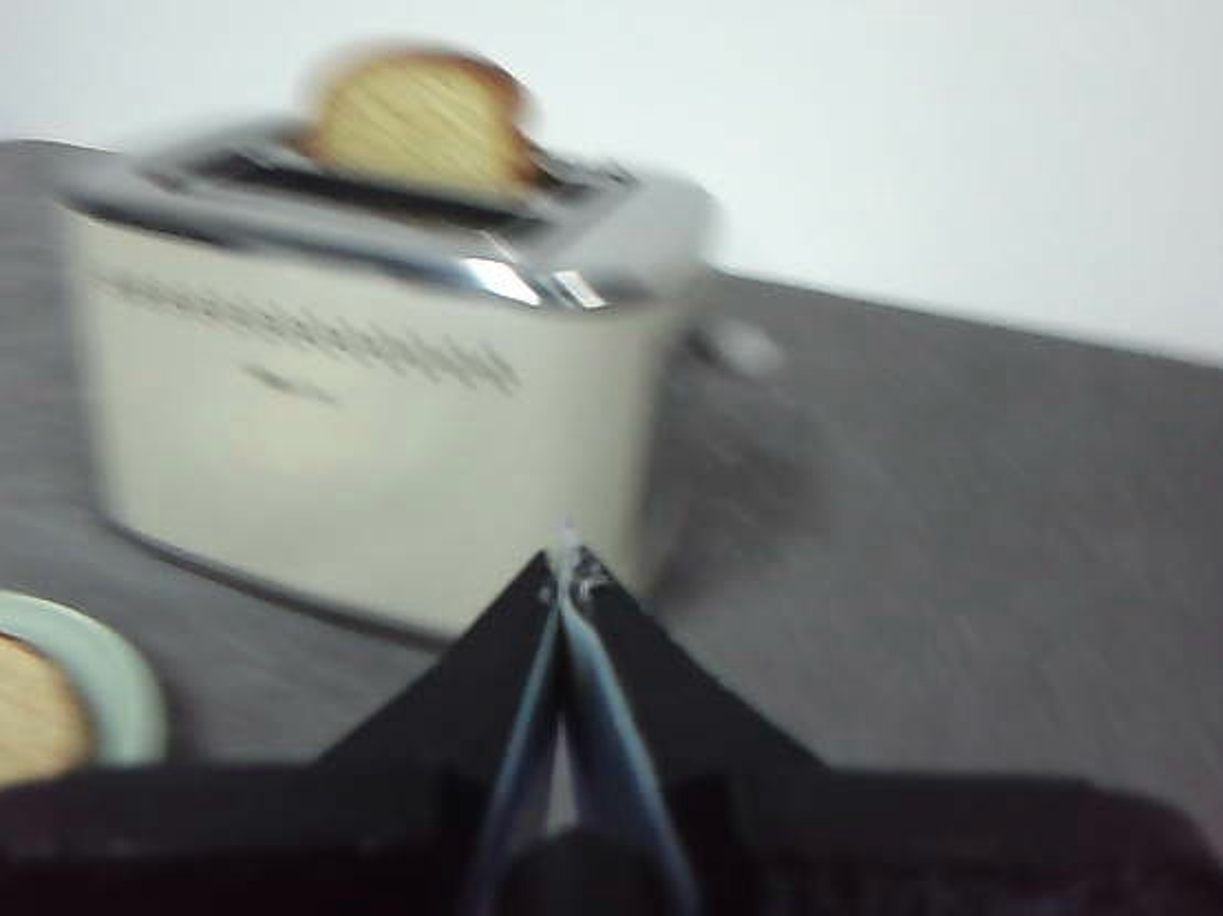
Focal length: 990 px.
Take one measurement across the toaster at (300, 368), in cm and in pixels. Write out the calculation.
Physical span ≈ 22.9 cm
Opposite edges: (77, 340), (651, 414)
Span in the image = √((651 - 77)² + (414 - 340)²) = 579 px
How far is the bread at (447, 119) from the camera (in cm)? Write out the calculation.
Physical span ≈ 7.5 cm
Opposite edges: (322, 101), (520, 130)
Span in the image = √((520 - 322)² + (130 - 101)²) = 200 px
Depth = focal length · physical span / span in the image = 990 · 7.5 / 200 = 37.1 cm
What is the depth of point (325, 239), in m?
0.331
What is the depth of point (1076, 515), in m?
0.528
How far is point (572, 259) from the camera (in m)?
0.328
